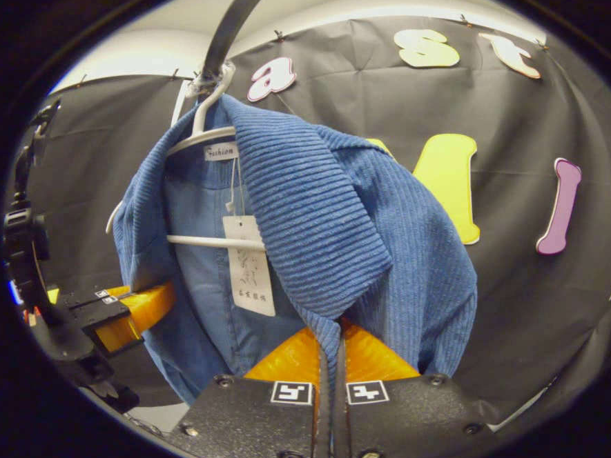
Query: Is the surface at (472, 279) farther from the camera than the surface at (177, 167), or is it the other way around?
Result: the surface at (177, 167)
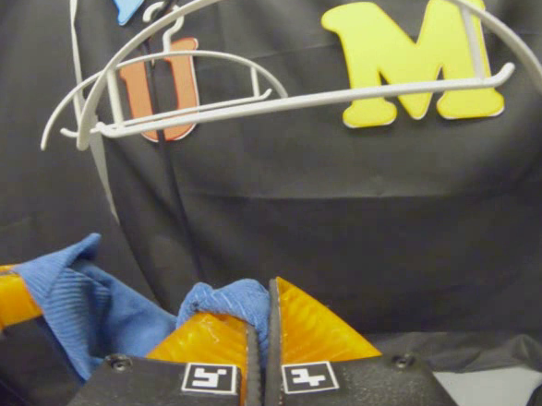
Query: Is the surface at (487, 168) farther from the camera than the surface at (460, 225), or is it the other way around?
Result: the surface at (460, 225)
